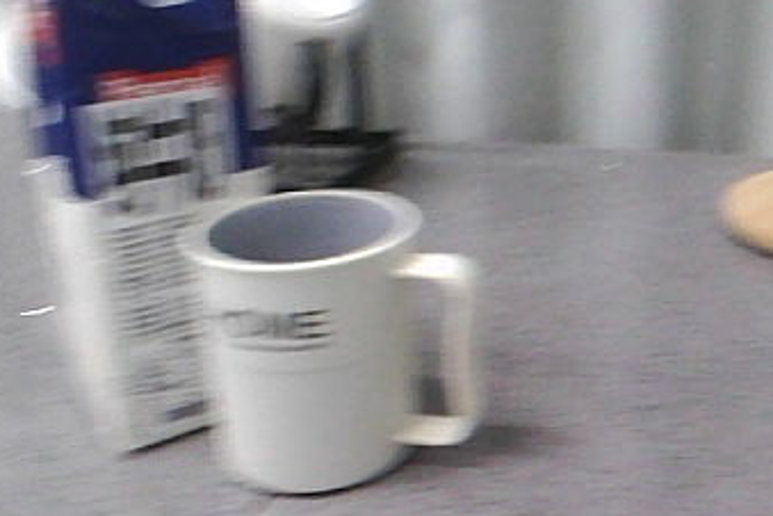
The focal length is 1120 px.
Rotate the picture so its left edge becomes the top. Is the mug handle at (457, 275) now above or below the cup? below
To nest the mug handle onto the cup, which horizontal direction must the mug handle move as the camera sees it: right or left? left
